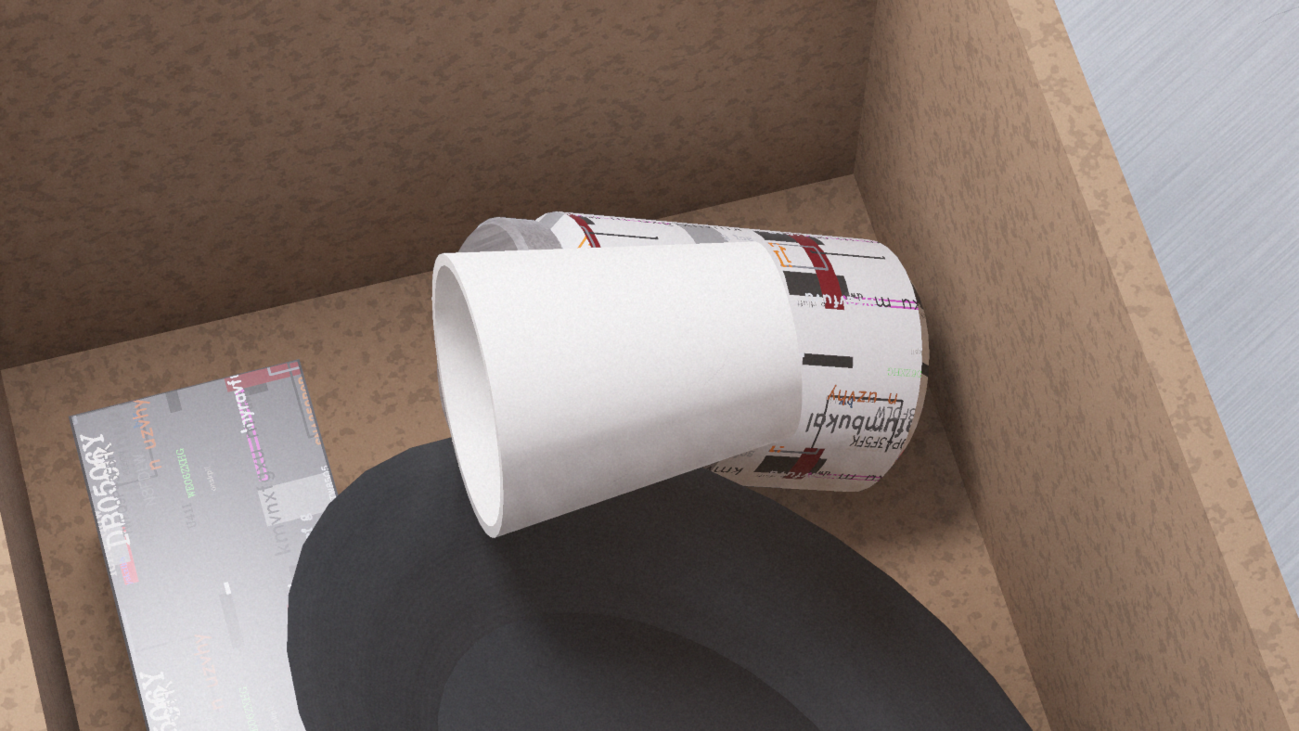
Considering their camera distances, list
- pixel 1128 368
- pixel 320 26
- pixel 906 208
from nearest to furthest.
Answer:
pixel 1128 368
pixel 320 26
pixel 906 208

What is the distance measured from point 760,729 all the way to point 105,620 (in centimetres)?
22.9

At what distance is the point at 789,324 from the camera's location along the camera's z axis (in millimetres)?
906

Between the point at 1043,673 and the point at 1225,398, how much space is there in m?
0.12

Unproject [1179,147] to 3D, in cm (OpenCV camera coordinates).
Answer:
(17.1, -7.0, 116.4)

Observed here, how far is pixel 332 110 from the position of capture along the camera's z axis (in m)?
1.04

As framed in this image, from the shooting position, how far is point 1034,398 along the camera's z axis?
3.257ft

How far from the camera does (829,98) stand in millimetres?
1108

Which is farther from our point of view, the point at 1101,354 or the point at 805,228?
the point at 805,228

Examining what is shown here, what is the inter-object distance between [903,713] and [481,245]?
0.604ft

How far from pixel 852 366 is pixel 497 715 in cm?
18.5

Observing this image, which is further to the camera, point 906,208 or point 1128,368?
point 906,208

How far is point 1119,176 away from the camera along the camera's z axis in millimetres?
901

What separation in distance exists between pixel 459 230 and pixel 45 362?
0.442 feet

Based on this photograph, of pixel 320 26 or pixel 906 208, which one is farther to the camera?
pixel 906 208

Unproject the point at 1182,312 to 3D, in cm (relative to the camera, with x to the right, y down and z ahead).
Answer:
(16.8, -1.7, 113.5)

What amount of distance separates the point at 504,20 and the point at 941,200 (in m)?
0.14

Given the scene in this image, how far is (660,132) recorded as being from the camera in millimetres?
1098

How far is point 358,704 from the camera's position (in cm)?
86.9

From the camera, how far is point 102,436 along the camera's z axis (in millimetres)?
1018

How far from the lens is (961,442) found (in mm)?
1092

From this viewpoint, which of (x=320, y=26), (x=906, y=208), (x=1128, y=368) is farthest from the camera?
(x=906, y=208)

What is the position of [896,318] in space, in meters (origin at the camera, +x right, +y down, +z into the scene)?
(0.072, -0.014, 1.046)
